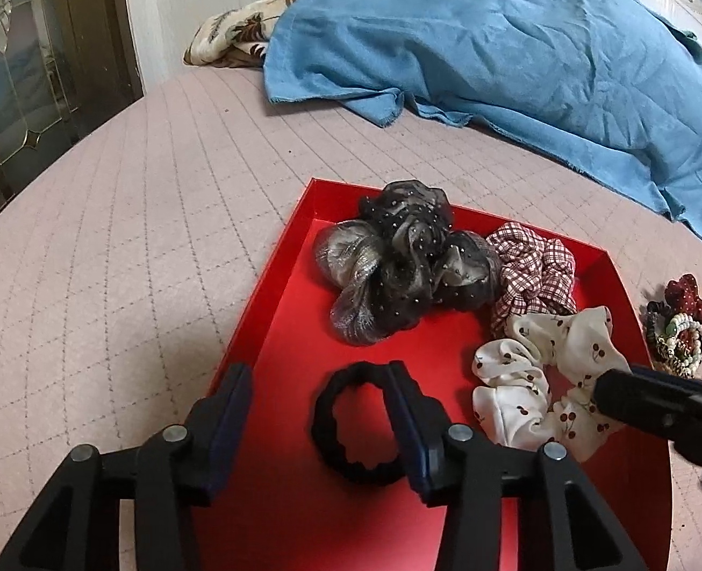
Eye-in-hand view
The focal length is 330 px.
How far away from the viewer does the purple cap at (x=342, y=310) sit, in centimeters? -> Purple cap not found
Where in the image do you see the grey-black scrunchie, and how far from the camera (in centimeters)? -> (x=397, y=257), 15.0 cm
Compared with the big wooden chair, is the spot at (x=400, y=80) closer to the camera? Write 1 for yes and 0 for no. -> Not visible
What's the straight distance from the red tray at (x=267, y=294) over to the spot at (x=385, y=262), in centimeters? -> 5.9 cm
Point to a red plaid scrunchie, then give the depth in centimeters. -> (x=531, y=267), 17.7 cm
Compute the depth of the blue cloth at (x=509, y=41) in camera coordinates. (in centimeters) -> 33.8 cm
